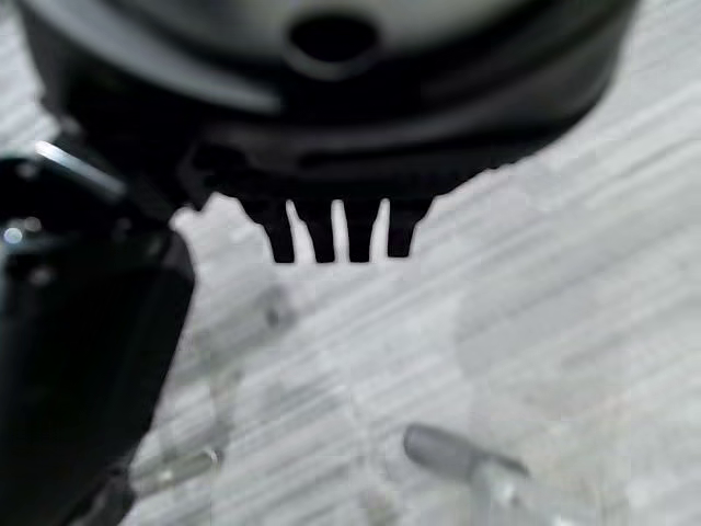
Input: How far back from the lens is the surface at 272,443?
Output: 65.1cm
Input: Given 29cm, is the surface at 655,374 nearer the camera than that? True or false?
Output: false
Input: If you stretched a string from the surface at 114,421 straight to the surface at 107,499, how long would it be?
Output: 2.3cm
